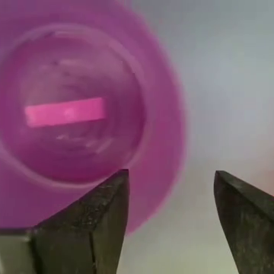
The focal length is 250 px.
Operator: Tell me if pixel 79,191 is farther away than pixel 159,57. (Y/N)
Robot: Y
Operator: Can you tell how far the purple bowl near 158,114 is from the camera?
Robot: Around 14.2 cm.
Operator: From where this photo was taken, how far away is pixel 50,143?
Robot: 14.6 cm, roughly.
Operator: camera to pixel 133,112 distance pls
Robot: The camera is 14.1 cm from pixel 133,112.
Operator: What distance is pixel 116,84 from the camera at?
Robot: About 13.7 cm from the camera.
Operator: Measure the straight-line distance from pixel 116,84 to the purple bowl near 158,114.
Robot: About 2.9 cm apart.
